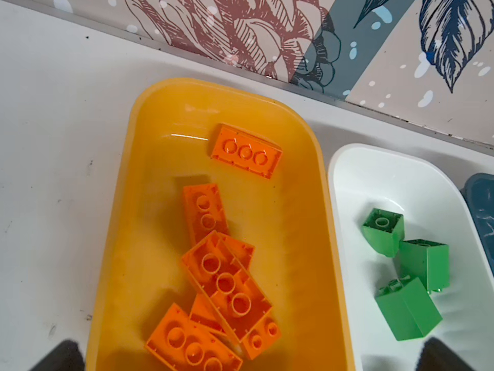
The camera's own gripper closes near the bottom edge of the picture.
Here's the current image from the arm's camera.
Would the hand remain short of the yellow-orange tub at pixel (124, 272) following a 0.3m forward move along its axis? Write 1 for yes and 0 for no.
0

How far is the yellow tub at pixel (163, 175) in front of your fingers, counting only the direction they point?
Approximately 0.205m

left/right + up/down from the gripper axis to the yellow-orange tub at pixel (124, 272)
Left: 0.089m, then down: 0.099m

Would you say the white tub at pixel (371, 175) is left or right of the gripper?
Right

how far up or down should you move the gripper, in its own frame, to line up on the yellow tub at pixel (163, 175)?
Down: 0.064m

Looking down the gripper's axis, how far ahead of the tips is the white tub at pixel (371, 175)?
Approximately 0.252m

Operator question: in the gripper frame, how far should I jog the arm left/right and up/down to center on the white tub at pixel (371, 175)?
Right: 0.132m, then down: 0.092m

